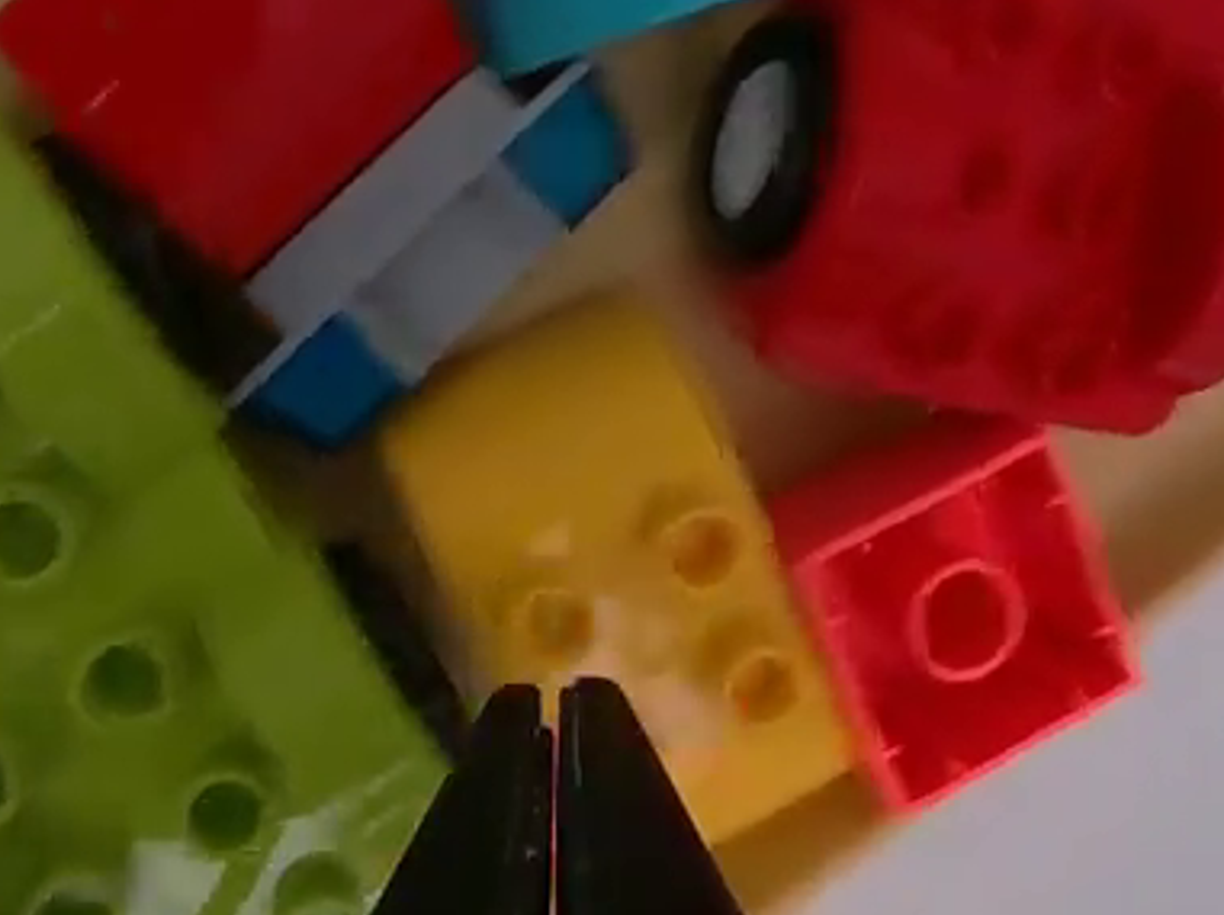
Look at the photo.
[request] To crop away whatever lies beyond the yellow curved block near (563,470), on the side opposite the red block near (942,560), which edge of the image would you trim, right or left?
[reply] left
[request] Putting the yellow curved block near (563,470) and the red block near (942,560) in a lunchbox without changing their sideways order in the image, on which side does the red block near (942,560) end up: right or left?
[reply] right
